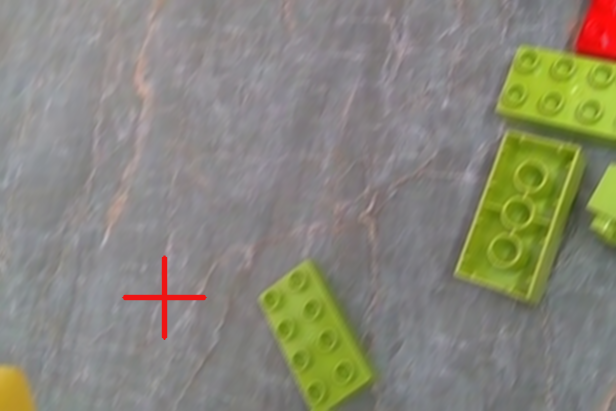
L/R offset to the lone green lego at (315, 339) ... 2.5cm to the left
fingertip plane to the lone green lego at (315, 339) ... 16.8cm
